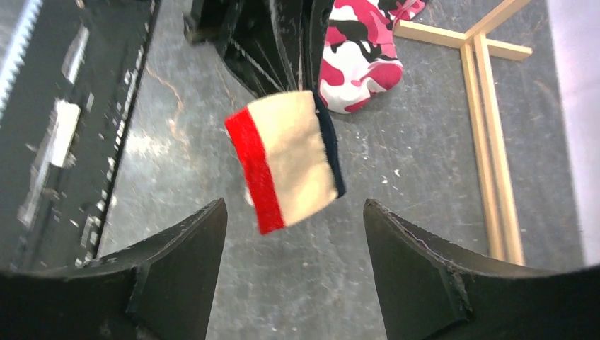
[request] Is the sock at (280, 130) positioned less than 0.03 m from the arm's fingertips? Answer yes or no.
[reply] no
